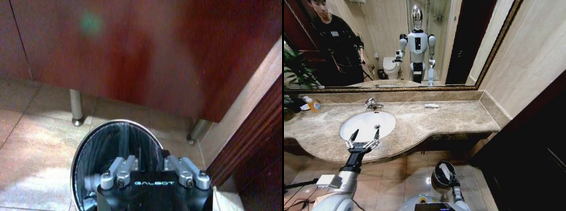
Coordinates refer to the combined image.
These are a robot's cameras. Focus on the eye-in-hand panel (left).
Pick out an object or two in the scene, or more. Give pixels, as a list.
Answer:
- trash bin [88,141]

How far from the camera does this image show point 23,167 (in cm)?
53.1

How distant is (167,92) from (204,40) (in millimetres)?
182

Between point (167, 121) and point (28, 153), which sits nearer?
point (28, 153)

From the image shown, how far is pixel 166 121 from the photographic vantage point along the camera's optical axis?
0.853 meters

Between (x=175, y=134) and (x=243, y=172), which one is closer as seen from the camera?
(x=243, y=172)

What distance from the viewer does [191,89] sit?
1.777 ft

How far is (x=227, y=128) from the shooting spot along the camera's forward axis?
0.605 metres

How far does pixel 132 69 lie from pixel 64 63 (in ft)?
0.765

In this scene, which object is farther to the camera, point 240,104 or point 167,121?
point 167,121

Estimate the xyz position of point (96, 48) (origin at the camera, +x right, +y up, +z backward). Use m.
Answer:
(-0.147, 0.143, -0.456)

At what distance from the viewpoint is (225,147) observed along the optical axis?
0.584m

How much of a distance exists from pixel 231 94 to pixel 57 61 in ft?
2.123

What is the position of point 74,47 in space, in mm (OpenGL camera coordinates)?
(-215, 146, -454)

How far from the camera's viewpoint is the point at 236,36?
1.430ft

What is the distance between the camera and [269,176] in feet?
1.695

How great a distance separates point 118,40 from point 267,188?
661 mm

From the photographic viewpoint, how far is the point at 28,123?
636 mm
